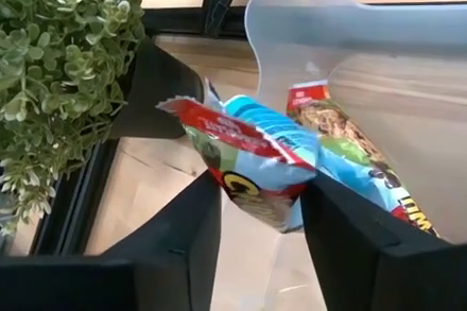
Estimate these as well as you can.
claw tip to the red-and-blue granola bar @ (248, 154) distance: 27 millimeters.
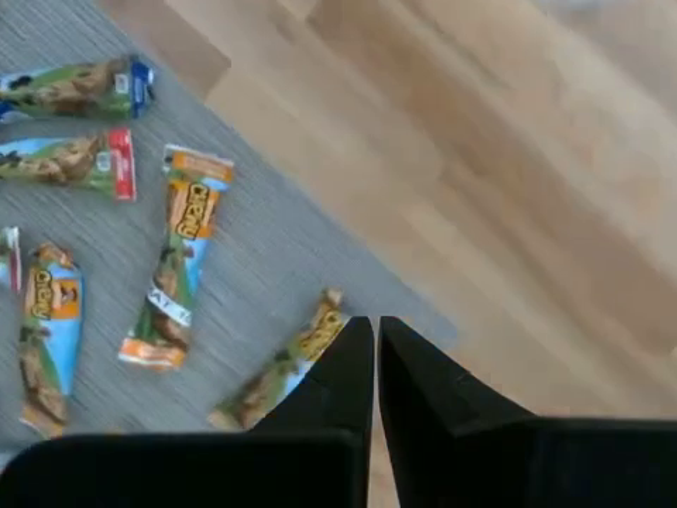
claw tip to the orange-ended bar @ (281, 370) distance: 187 millimeters.
